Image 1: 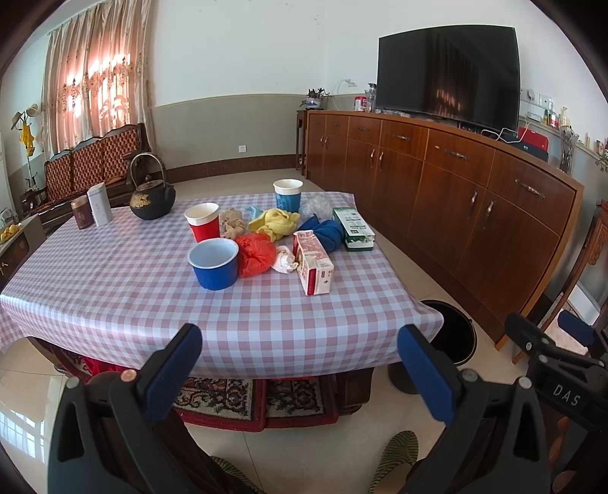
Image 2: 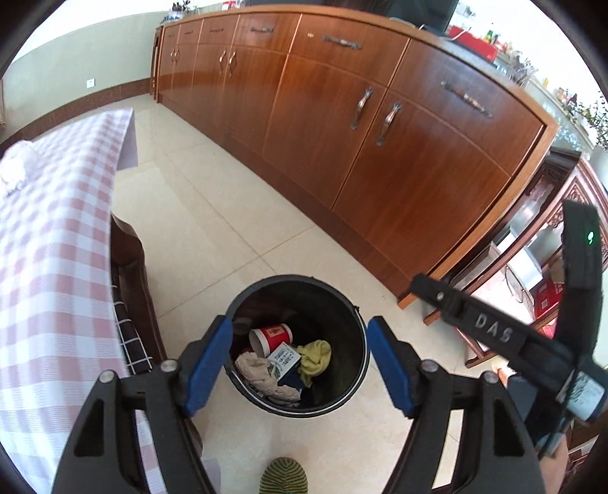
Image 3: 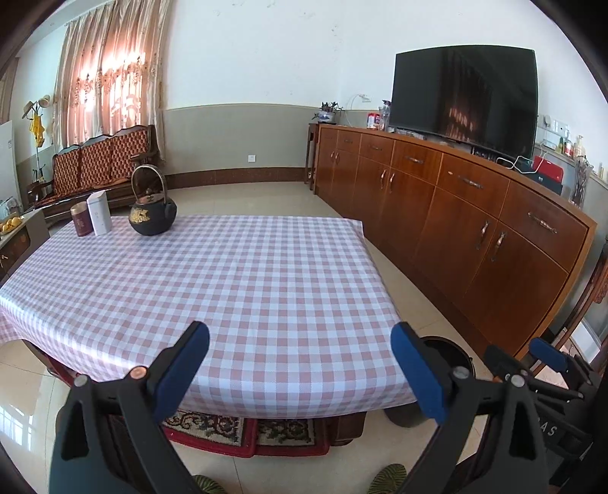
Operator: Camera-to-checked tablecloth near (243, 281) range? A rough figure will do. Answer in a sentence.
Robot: The estimated depth of the checked tablecloth near (243, 281) from the camera is 42 centimetres.
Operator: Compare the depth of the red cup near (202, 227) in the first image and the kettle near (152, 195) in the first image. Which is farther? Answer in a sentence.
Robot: Out of the red cup near (202, 227) in the first image and the kettle near (152, 195) in the first image, the one further from the camera is the kettle.
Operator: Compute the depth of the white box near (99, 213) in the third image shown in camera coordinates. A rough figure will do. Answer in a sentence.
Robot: The z-distance from the camera to the white box near (99, 213) in the third image shown is 52 centimetres.
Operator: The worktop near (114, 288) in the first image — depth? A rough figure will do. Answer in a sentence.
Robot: The camera is separated from the worktop near (114, 288) in the first image by 33 centimetres.
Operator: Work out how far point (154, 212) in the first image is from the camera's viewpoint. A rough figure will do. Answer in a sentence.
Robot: The depth of point (154, 212) in the first image is 56 centimetres.
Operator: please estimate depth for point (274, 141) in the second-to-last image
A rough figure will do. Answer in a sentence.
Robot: Point (274, 141) in the second-to-last image sits 81 centimetres from the camera.
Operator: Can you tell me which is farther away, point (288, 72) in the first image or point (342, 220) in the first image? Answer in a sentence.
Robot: Of point (288, 72) in the first image and point (342, 220) in the first image, the more distant from the viewpoint is point (288, 72) in the first image.
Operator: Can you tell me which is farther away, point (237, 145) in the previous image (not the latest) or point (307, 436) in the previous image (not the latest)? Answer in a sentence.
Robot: Between point (237, 145) in the previous image (not the latest) and point (307, 436) in the previous image (not the latest), the greater distance from the camera belongs to point (237, 145) in the previous image (not the latest).
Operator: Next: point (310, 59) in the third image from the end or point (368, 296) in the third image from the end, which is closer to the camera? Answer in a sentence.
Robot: Of point (310, 59) in the third image from the end and point (368, 296) in the third image from the end, the lower depth value goes to point (368, 296) in the third image from the end.
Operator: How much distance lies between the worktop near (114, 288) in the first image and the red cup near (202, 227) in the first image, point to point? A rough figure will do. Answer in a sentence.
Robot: A straight line from the worktop near (114, 288) in the first image to the red cup near (202, 227) in the first image would be 22 centimetres long.
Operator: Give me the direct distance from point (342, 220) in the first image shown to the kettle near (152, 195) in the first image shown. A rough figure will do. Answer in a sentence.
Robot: Going straight from point (342, 220) in the first image shown to the kettle near (152, 195) in the first image shown covers 50 centimetres.
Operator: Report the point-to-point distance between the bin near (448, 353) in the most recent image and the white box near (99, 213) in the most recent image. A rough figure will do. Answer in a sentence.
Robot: The distance from the bin near (448, 353) in the most recent image to the white box near (99, 213) in the most recent image is 117 centimetres.
